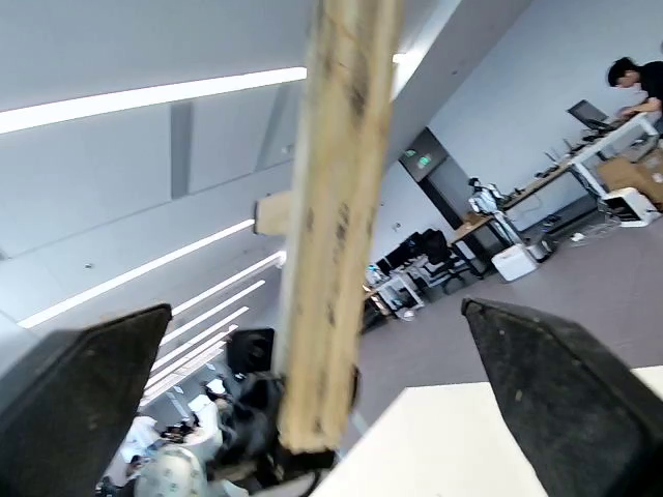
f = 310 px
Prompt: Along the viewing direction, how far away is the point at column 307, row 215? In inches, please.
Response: It's roughly 6.0 in from the lens.

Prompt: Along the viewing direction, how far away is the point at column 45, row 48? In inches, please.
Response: It's roughly 59.8 in from the lens.

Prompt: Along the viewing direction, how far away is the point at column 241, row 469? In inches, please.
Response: It's roughly 8.3 in from the lens.

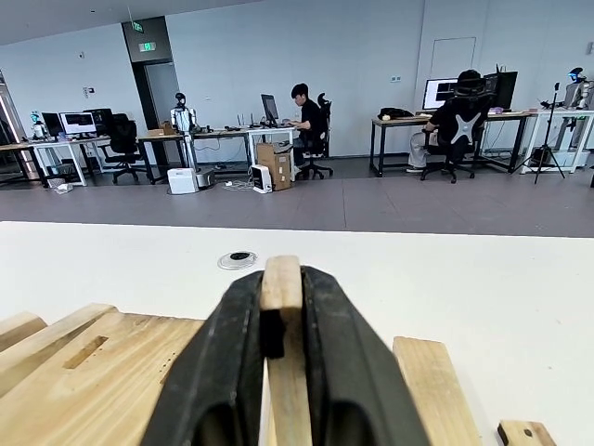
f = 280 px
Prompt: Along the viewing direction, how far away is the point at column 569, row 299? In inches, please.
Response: It's roughly 10.3 in from the lens.

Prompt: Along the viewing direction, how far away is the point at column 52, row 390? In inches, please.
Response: It's roughly 6.3 in from the lens.

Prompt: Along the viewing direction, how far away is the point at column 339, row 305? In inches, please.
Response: It's roughly 2.8 in from the lens.

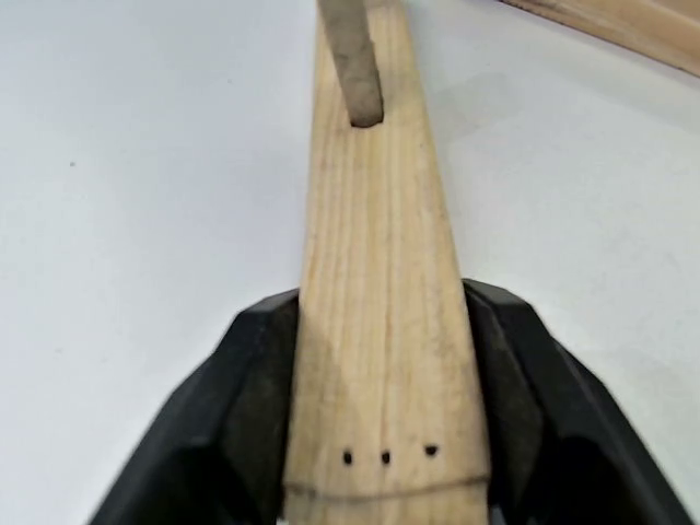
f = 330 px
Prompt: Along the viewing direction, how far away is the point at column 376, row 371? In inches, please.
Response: It's roughly 2.9 in from the lens.

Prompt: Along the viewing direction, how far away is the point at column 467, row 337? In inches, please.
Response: It's roughly 2.9 in from the lens.

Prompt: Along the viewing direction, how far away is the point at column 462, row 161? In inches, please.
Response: It's roughly 4.9 in from the lens.

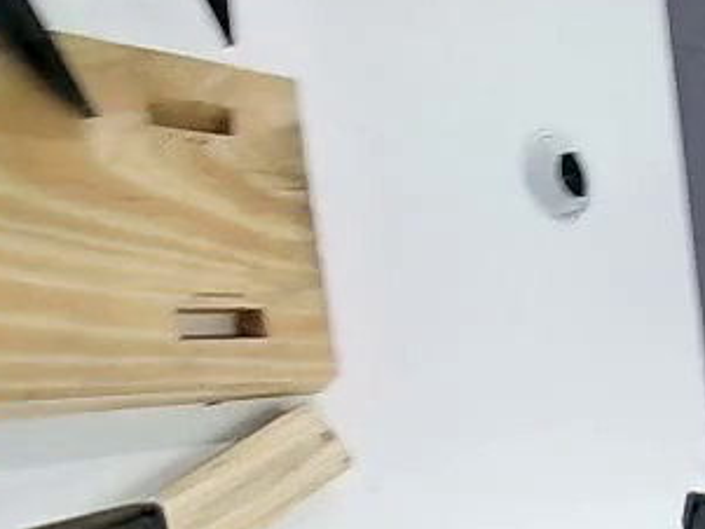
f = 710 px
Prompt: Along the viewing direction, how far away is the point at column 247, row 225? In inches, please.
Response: It's roughly 12.2 in from the lens.

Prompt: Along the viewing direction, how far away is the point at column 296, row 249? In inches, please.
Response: It's roughly 12.5 in from the lens.

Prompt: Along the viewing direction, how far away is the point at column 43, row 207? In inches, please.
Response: It's roughly 11.0 in from the lens.

